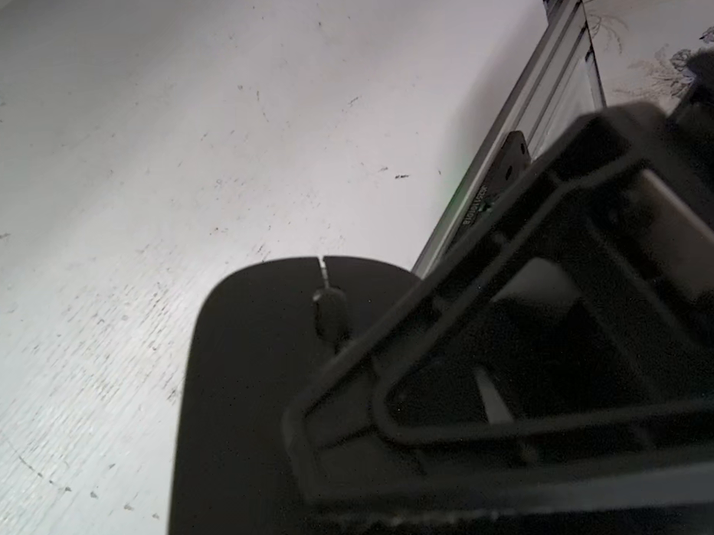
quick check: the spot at (296, 207) or the spot at (506, 207) closer to cam?
spot at (506, 207)
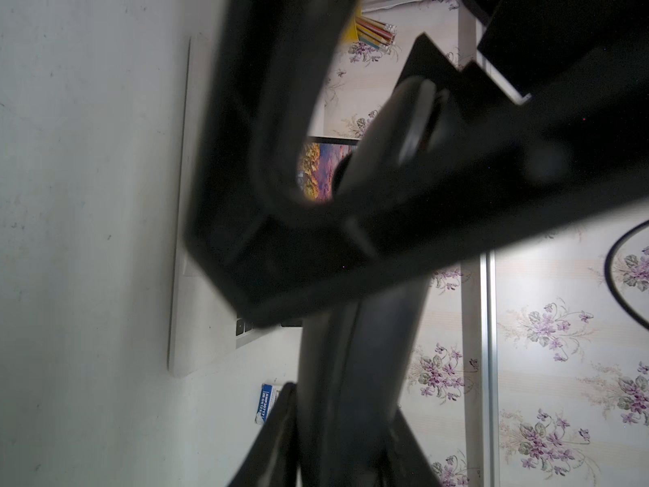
quick check: the spot at (52, 378) or the spot at (113, 460) closer to cam?
spot at (52, 378)
